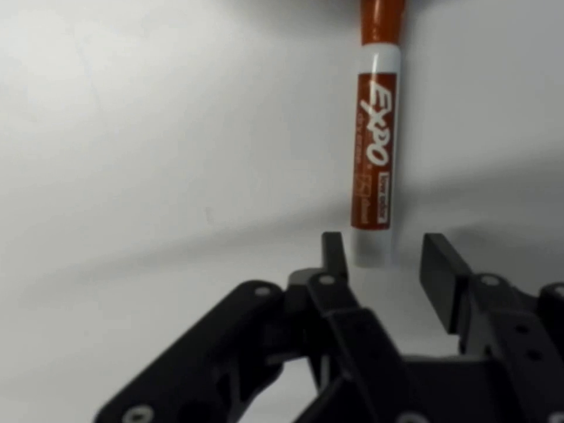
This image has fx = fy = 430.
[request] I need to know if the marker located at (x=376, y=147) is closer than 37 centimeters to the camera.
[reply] Yes
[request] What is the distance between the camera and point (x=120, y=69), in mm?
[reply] 185
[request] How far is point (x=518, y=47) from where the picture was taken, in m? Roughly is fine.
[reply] 0.17
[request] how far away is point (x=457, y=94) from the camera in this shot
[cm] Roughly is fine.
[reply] 18
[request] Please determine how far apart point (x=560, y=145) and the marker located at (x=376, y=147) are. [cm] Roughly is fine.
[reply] 8
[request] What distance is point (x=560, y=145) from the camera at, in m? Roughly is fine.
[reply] 0.18
